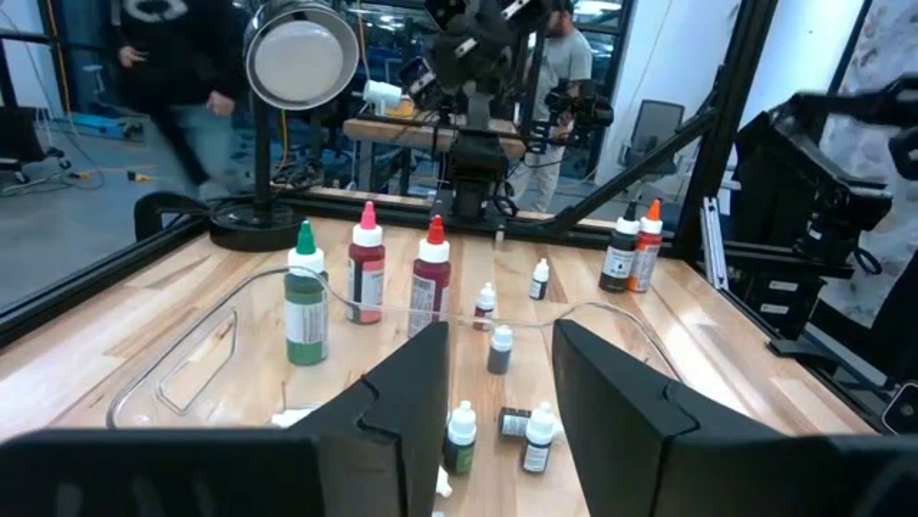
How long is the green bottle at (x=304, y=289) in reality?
0.120 metres
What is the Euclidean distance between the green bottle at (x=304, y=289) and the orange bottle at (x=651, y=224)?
0.445 metres
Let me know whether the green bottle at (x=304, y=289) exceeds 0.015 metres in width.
yes
